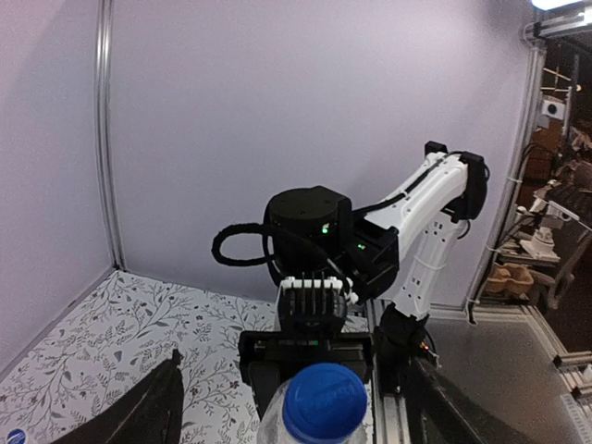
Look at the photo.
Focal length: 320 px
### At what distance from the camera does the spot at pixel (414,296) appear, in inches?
around 19.5 in

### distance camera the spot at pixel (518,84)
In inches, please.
around 21.4 in

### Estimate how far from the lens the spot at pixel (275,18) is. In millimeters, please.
around 575 mm

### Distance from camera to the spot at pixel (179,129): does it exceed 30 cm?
yes

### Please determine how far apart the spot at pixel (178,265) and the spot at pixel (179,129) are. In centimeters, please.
around 37.3 cm

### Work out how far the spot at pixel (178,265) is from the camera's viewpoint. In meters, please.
around 0.834 m

